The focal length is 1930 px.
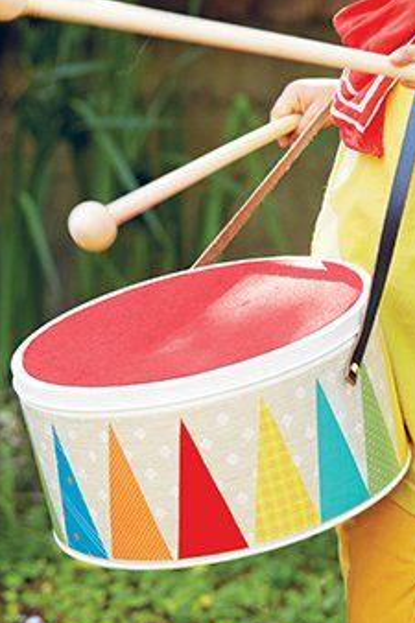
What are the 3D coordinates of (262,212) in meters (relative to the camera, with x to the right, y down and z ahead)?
(0.12, -0.21, 4.16)

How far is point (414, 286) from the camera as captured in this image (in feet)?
6.40

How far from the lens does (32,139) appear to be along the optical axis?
4.27 metres

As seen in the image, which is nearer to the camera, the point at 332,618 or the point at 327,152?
the point at 332,618

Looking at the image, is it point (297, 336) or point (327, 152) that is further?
point (327, 152)

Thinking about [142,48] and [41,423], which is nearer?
[41,423]

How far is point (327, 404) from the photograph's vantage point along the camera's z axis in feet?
5.94

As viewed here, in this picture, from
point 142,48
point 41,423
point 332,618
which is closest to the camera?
point 41,423

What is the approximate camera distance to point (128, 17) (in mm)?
1646

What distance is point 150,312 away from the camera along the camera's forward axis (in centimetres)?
208

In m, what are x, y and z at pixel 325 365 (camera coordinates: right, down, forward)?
(0.11, 0.05, 1.79)

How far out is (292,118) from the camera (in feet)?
7.10

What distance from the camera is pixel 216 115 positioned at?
4345 millimetres

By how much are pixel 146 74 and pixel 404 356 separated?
96.0 inches

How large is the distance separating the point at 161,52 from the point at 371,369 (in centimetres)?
252

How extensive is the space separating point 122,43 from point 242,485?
2.39 meters

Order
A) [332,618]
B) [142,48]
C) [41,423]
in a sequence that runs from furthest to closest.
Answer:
1. [142,48]
2. [332,618]
3. [41,423]

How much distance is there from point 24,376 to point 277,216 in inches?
98.6

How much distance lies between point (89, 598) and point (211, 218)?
95 centimetres

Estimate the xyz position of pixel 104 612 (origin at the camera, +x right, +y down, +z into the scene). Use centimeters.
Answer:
(-17, 50, 323)

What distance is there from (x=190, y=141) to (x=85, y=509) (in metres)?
2.59

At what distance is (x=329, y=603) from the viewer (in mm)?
3234

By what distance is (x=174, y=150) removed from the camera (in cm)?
422
